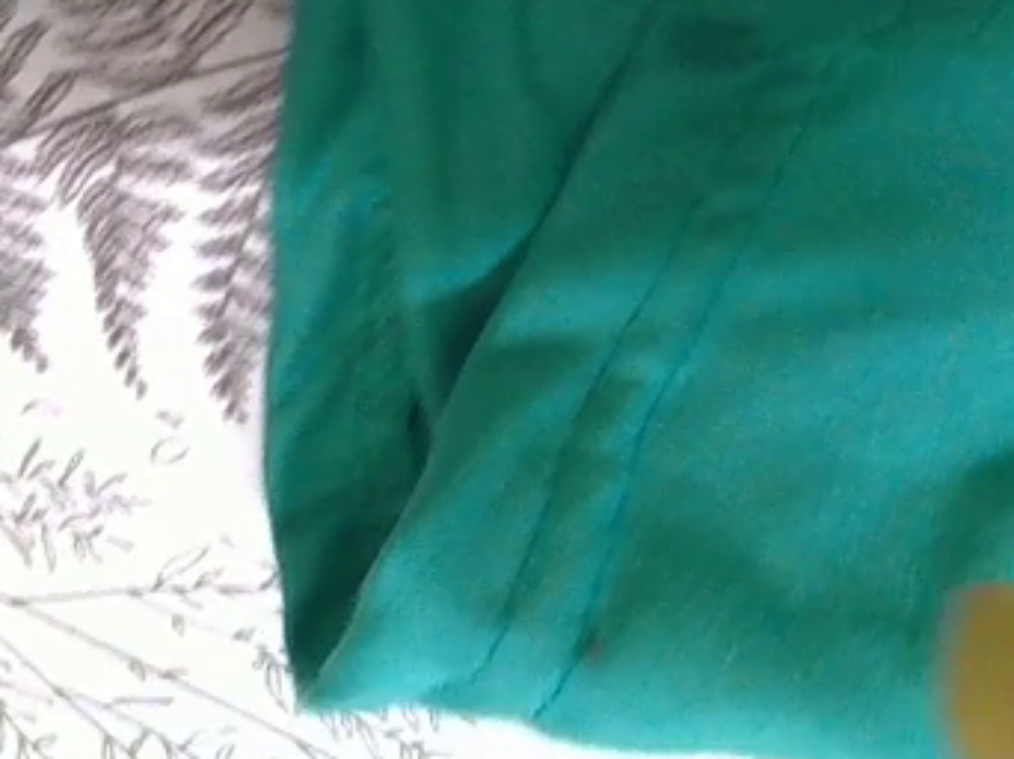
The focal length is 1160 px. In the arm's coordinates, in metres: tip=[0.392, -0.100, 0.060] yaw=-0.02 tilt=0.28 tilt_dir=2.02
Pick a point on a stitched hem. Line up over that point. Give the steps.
Stitched hem: pixel (618, 493)
Going straight down, the gripper lands at: (451, 470)
Error right in the picture ≈ 0.018 m
Error up in the picture ≈ -0.004 m
Picture right, in the arm's axes = (cos(yaw), sin(yaw)) = (cos(-0.02), sin(-0.02)) = (1.000, -0.020)
Picture up, in the arm's axes = (-sin(yaw), cos(yaw)) = (0.020, 1.000)
Move = error right · picture right + error up · picture up = 0.018 · (1.000, -0.020) + (-0.004) · (0.020, 1.000) = (0.018, -0.004) m
Goal = tip + move = (0.392, -0.100) + (0.018, -0.004) = (0.410, -0.104) m
Length of the move = √(0.018² + (-0.004)²) = 0.018 m
Lined up already (within 0.02 m)? 0.018 < 0.02, so yes
